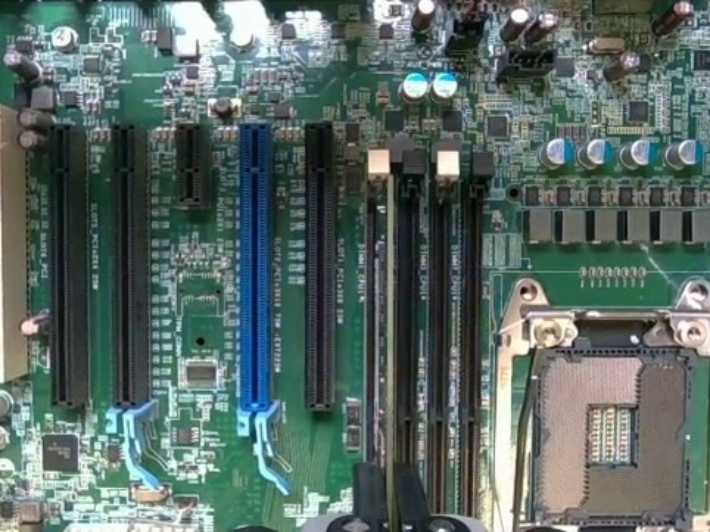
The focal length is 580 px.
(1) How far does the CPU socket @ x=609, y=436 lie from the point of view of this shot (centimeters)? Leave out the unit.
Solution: 19.2
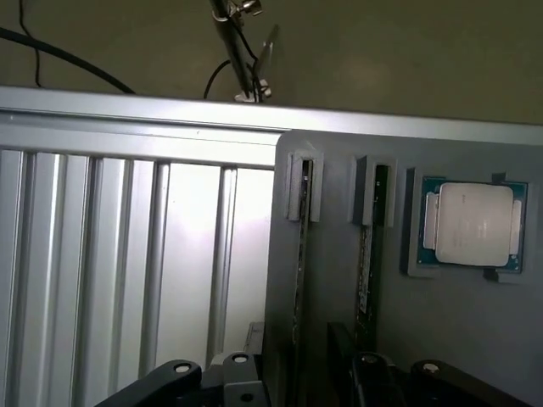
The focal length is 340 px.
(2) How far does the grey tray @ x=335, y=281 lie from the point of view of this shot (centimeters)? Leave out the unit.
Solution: 18.5
